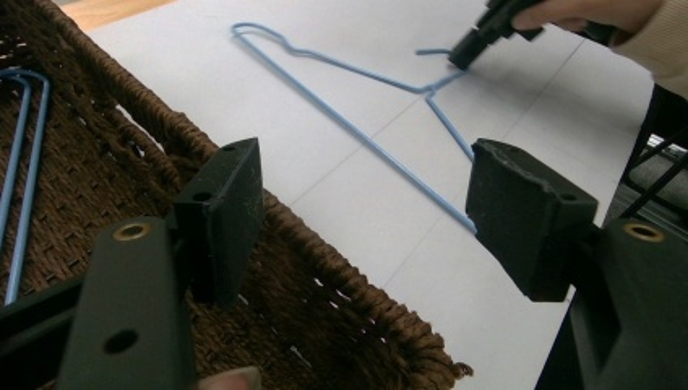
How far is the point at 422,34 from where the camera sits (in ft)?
1.44

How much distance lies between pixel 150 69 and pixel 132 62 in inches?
0.81

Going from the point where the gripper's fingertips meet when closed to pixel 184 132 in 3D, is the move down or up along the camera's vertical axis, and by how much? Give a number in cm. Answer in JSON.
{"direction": "up", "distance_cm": 2.2}

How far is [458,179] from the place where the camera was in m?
0.31

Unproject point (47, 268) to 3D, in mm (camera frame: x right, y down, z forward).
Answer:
(-181, 45, 214)

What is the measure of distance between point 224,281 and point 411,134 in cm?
27.8

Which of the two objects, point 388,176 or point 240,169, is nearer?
point 240,169

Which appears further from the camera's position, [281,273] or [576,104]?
[576,104]

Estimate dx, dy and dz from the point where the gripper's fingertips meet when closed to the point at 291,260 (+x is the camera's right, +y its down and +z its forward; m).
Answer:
(-0.025, 0.030, 0.028)

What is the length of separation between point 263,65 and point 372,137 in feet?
0.46

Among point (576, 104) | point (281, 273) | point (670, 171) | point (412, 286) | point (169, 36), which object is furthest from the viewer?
point (670, 171)

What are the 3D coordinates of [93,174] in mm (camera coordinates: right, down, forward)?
(-184, -15, 256)

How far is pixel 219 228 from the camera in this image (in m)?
0.08

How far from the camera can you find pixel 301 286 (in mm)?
142

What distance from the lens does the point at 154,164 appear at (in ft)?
0.67

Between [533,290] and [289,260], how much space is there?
8.4 cm

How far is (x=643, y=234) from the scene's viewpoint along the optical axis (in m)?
0.07

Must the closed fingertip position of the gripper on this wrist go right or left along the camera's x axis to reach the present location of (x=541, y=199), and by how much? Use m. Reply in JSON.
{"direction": "right", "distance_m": 0.040}

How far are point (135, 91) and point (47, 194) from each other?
0.468 ft

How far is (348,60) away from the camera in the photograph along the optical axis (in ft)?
1.27

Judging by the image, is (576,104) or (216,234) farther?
(576,104)

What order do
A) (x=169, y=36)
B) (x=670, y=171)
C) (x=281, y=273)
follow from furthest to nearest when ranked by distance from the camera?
1. (x=670, y=171)
2. (x=169, y=36)
3. (x=281, y=273)

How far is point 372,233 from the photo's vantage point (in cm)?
26.5

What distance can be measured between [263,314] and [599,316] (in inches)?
7.16

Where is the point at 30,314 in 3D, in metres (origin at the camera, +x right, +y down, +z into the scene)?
(-0.056, 0.021, 0.063)

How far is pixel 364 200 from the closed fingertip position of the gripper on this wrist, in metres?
0.17

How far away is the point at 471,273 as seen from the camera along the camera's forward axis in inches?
10.08
